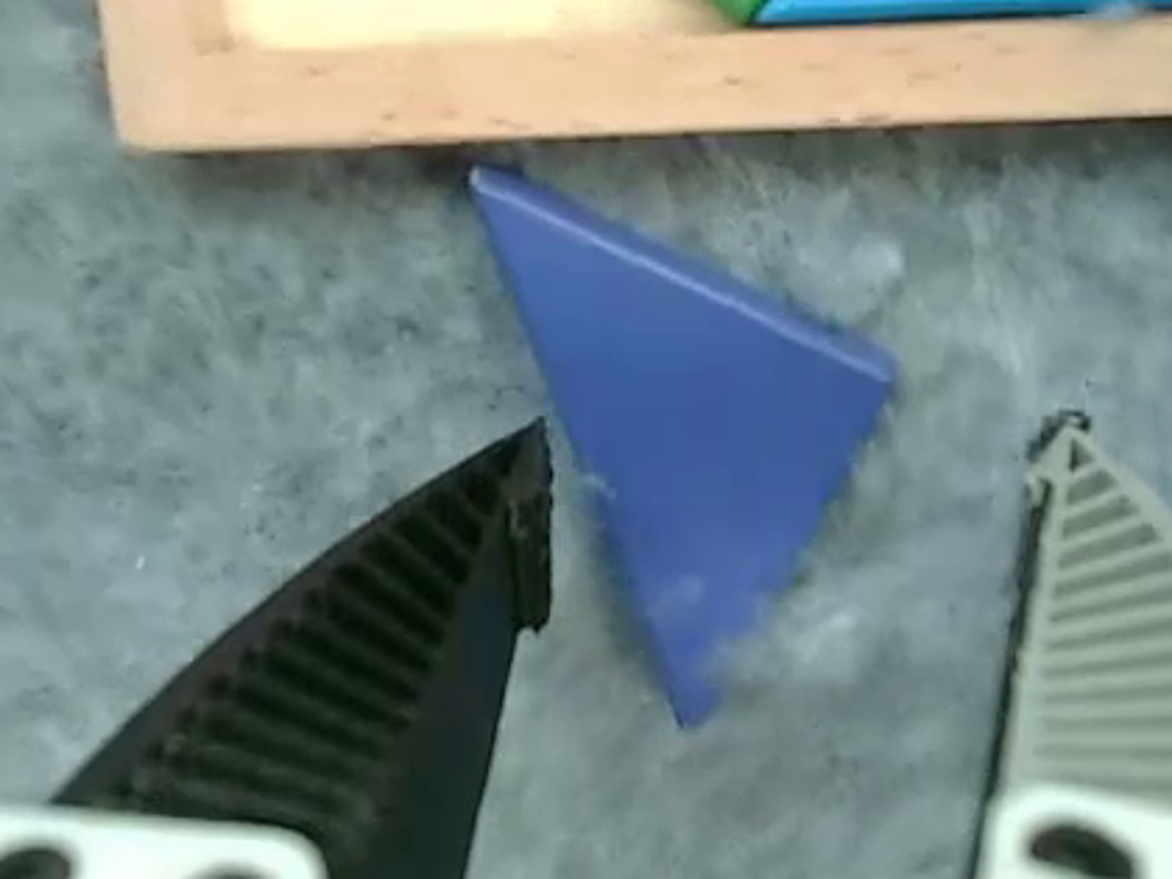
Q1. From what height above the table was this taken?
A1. 13.0 cm.

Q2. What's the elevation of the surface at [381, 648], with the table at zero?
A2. 4.1 cm.

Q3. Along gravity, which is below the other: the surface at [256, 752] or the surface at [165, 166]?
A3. The surface at [165, 166].

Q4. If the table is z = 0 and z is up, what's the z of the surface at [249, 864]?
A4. 6.7 cm.

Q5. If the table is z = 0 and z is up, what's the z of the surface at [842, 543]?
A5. 0.0 cm.

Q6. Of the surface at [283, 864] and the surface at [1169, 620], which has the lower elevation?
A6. The surface at [1169, 620].

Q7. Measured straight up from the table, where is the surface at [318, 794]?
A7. 5.7 cm.

